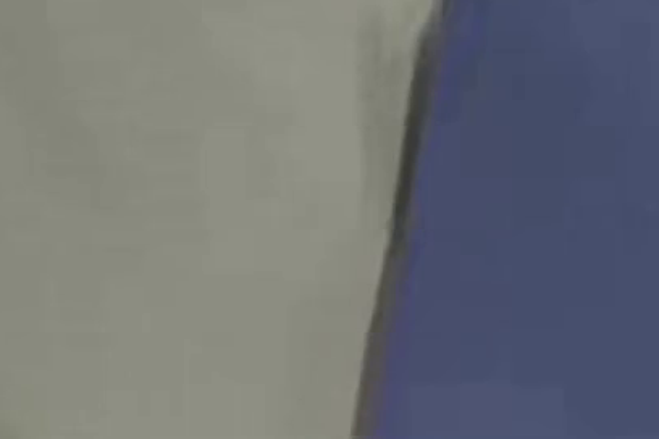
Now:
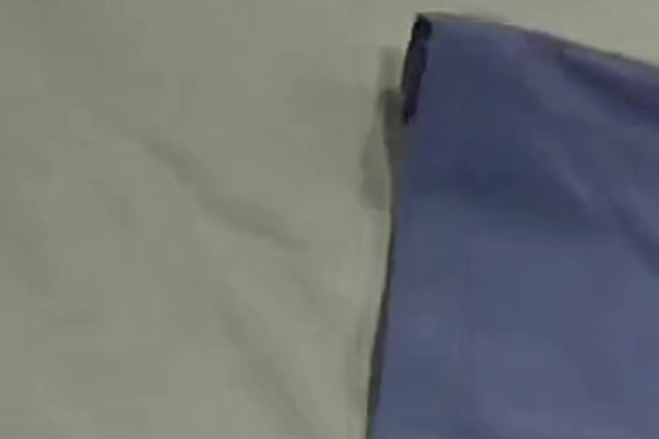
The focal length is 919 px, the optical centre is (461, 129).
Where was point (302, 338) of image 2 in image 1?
out of view
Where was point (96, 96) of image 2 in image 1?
out of view
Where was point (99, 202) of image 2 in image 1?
out of view
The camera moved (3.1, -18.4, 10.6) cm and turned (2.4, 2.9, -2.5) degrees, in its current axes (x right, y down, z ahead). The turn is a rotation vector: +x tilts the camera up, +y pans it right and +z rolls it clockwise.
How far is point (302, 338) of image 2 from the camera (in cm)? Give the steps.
Same point in image 1: out of view, so can't triangulate
Depth ≈ 20.3 cm
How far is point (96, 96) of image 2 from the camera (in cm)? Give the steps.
Same point in image 1: out of view, so can't triangulate
Depth ≈ 23.7 cm
